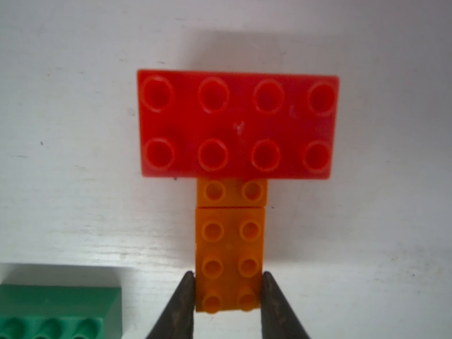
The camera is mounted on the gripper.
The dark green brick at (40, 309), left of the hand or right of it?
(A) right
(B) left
(B) left
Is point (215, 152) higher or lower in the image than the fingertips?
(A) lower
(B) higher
(B) higher
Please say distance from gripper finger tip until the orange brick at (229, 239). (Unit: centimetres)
2.5 cm
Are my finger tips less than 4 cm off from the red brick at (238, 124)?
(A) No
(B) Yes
(A) No
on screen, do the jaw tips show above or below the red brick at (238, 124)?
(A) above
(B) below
(B) below
